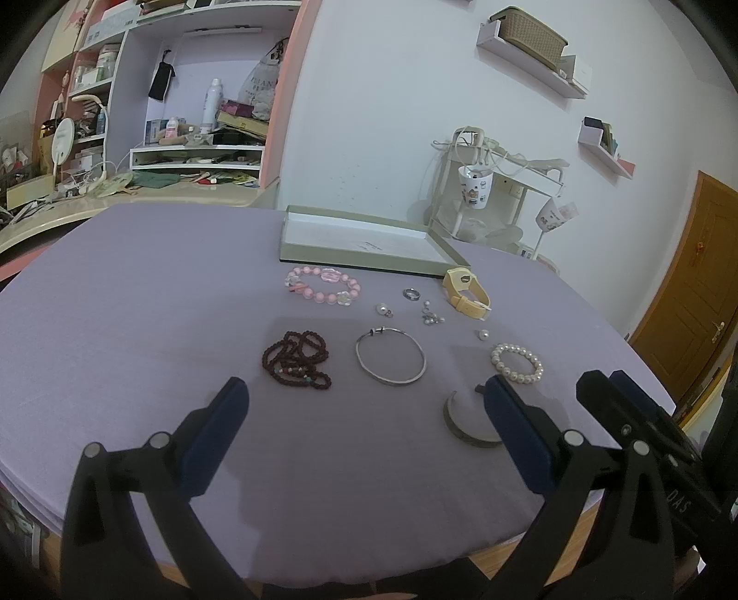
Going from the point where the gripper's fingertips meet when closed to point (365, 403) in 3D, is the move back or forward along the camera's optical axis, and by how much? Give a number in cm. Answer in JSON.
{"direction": "forward", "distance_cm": 7.8}

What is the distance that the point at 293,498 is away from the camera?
134 mm

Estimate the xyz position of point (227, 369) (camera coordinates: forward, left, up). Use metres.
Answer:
(0.200, 0.111, -0.054)

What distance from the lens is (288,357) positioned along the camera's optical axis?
0.746 feet

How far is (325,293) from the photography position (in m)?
0.32

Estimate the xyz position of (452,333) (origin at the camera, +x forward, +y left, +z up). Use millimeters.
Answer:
(317, -98, -37)

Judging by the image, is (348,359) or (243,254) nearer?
(348,359)

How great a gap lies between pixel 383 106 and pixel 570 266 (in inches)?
50.80

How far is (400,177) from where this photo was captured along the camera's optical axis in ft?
3.21

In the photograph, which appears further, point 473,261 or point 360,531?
point 473,261

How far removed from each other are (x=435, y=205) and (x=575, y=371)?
0.81 meters

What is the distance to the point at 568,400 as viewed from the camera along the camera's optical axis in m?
0.25

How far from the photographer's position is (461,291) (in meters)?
0.42

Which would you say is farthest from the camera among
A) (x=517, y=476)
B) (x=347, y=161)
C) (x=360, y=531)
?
(x=347, y=161)

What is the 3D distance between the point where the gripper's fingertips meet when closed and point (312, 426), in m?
0.08

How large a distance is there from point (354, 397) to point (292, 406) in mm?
49

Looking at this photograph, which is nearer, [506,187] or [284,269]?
[284,269]

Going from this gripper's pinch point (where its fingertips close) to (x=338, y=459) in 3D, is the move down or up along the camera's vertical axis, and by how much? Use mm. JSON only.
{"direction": "down", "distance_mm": 68}

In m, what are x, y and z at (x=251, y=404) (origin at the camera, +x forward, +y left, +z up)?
(0.182, 0.083, -0.074)

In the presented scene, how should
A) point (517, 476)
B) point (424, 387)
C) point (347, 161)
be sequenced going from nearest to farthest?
point (517, 476)
point (424, 387)
point (347, 161)

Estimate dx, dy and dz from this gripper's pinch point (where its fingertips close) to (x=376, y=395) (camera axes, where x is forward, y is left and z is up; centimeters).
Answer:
(8.7, -0.7, -4.0)

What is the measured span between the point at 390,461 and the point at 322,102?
3.348 ft

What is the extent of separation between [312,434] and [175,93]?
3.813 feet

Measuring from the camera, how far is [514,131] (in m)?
0.90

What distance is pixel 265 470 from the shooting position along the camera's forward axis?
14.4 centimetres

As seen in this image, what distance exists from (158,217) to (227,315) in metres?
0.34

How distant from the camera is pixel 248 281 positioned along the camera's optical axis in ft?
1.01
